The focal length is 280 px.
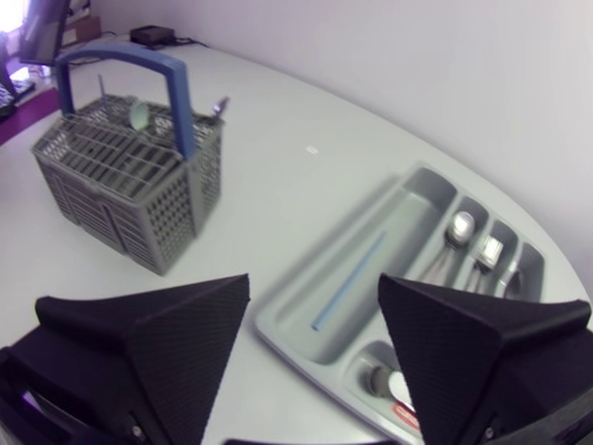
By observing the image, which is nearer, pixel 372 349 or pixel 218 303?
pixel 218 303

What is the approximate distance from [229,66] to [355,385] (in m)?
0.831

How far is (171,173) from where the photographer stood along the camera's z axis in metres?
0.226

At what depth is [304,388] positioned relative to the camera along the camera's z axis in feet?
0.762

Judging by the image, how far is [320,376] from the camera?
213 mm

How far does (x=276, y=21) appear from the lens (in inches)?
25.76

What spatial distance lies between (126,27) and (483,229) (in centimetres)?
192.7

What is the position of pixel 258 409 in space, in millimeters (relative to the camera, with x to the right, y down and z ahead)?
(-37, 170, 213)

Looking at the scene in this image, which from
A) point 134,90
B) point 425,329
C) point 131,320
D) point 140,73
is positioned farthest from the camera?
point 140,73

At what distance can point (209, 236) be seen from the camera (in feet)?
1.088

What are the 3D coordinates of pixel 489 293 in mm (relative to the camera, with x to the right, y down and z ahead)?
(263, 102, 312)

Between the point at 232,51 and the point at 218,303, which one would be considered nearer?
the point at 218,303

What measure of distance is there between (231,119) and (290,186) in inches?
8.53

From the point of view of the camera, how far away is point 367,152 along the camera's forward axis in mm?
508

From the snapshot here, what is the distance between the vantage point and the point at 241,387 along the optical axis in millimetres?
224

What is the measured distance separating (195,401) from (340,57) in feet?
2.410

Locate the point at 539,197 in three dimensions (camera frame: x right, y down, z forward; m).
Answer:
(0.566, -0.052, 0.475)

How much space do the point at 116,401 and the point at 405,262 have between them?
0.357 metres

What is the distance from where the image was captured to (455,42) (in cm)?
42.9

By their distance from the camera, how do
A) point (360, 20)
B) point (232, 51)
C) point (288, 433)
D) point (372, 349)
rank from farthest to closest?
point (232, 51) > point (360, 20) > point (372, 349) > point (288, 433)

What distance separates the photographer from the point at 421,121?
58.4 centimetres

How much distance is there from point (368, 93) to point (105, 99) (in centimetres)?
57.7

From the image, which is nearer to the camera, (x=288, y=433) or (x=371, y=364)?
(x=288, y=433)
